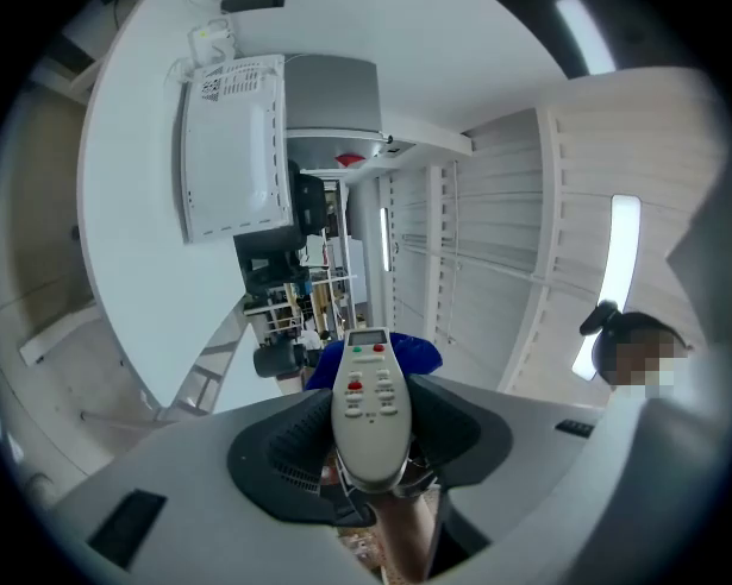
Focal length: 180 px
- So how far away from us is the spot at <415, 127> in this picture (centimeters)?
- 124.6 centimeters
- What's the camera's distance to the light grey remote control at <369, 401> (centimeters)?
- 8.3 centimeters
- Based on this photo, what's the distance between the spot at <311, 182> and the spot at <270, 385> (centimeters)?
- 110.0 centimeters
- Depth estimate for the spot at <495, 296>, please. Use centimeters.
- 176.8 centimeters
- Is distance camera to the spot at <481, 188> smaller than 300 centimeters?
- yes
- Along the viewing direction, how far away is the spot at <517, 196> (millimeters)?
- 1258 millimeters
